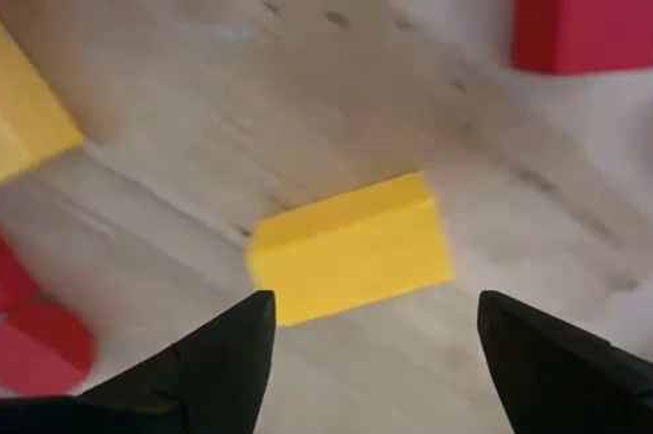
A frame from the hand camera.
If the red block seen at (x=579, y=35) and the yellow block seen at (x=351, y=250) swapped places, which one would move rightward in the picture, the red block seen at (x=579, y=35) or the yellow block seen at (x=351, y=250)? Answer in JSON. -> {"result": "the yellow block"}
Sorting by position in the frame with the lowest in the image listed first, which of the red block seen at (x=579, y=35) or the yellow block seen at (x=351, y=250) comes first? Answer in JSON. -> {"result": "the yellow block"}
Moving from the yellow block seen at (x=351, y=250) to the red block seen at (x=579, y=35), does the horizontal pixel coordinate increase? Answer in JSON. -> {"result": "yes"}
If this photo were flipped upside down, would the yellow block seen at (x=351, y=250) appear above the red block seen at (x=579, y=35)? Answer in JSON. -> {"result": "yes"}
